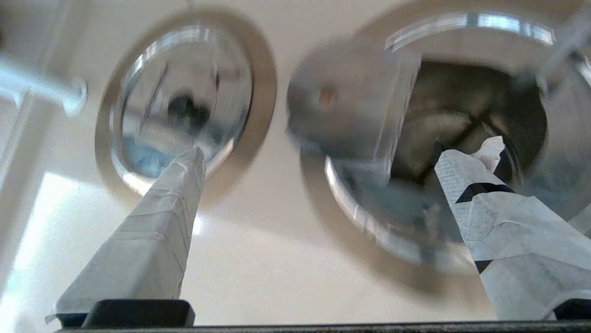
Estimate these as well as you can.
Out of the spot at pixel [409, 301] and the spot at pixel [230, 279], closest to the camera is the spot at pixel [409, 301].
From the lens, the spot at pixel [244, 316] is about twelve inches away.
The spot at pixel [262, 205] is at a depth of thirteen inches.
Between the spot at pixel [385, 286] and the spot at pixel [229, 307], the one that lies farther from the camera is the spot at pixel [229, 307].
